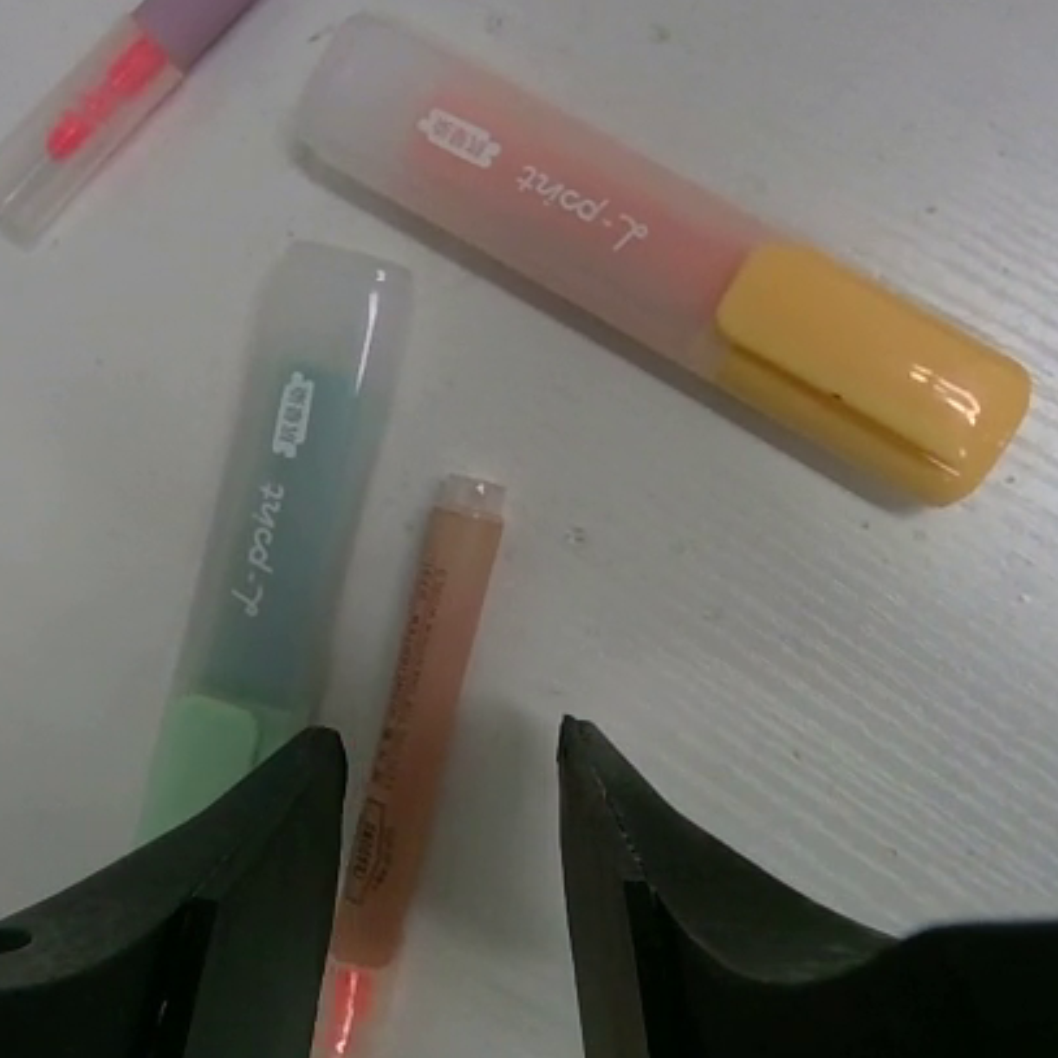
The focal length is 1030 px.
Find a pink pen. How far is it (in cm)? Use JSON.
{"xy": [92, 100], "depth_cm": 17.3}
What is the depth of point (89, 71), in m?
0.174
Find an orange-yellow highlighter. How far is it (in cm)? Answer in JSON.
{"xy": [638, 243], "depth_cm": 15.0}
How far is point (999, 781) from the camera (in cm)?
15.7
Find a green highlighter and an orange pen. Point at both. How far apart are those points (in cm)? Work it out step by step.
Green highlighter: at (279, 554), depth ≈ 16.5 cm
Orange pen: at (425, 658), depth ≈ 16.8 cm
Offset across the image ≈ 2.9 cm
Depth offset = 16.8 - 16.5 = 0.3 cm
Straight-line distance = √(offset across the image² + depth offset²) = √(2.9² + 0.3²) = 2.9 cm
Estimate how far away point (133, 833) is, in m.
0.181
